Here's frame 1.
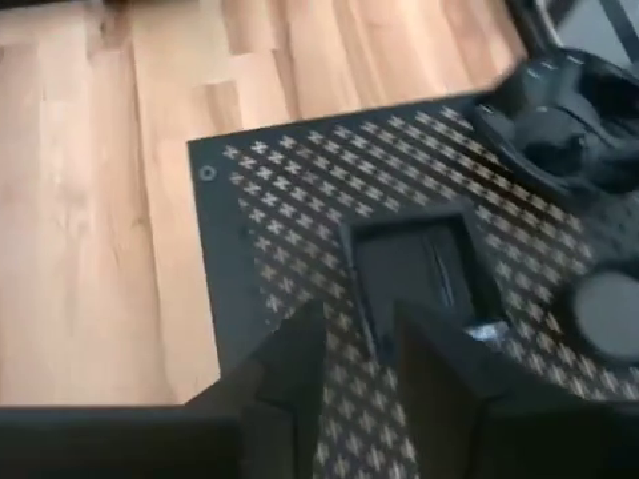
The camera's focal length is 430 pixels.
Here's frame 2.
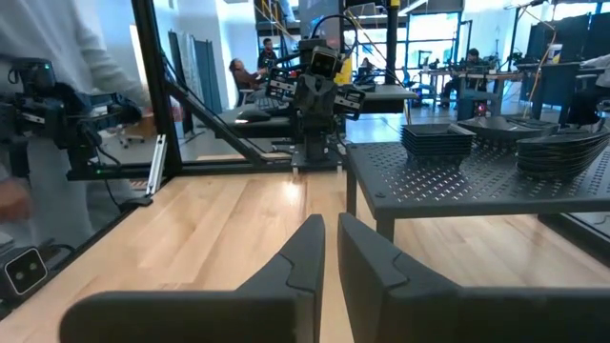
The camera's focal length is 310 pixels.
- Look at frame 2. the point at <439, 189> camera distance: 28 centimetres
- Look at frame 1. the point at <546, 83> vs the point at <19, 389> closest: the point at <546, 83>
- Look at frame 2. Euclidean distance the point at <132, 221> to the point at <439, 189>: 51 centimetres
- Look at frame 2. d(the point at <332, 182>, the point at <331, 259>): 29 centimetres
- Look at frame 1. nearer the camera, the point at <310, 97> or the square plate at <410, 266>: the square plate at <410, 266>
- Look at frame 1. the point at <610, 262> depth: 21 centimetres
